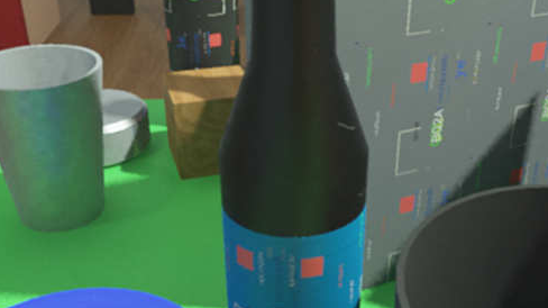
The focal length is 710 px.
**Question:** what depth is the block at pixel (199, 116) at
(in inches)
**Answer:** It's about 20.6 in away.

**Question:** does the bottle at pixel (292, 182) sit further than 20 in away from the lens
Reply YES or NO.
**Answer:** NO

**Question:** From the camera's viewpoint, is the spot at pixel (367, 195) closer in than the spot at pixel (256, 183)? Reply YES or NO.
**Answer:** NO

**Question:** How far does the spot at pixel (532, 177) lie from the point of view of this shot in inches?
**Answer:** I'd estimate 17.3 in.

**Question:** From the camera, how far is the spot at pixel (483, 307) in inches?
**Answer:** About 14.4 in.

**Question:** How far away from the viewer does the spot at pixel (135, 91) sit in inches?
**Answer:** That's 105.1 in.

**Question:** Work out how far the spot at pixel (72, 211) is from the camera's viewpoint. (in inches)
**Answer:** Close to 18.8 in.

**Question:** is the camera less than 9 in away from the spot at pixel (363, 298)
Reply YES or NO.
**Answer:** NO

